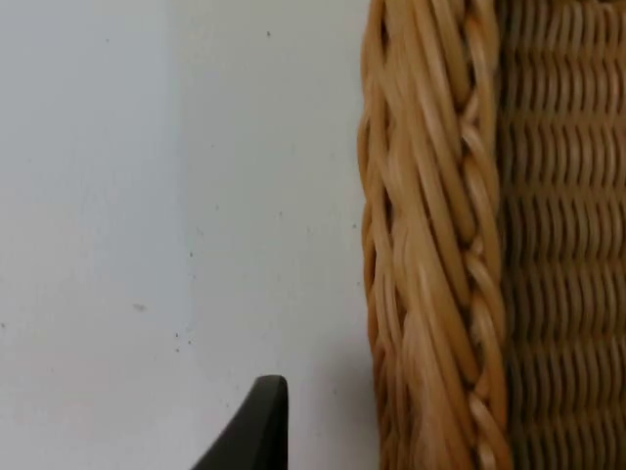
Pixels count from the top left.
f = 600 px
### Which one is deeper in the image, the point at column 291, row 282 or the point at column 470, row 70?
The point at column 291, row 282

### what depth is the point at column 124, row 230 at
Approximately 5.7 in

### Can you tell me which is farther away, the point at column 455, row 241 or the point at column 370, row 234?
The point at column 370, row 234

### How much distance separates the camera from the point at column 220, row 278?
Approximately 6.1 in

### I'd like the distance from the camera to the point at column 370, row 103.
Approximately 6.2 in

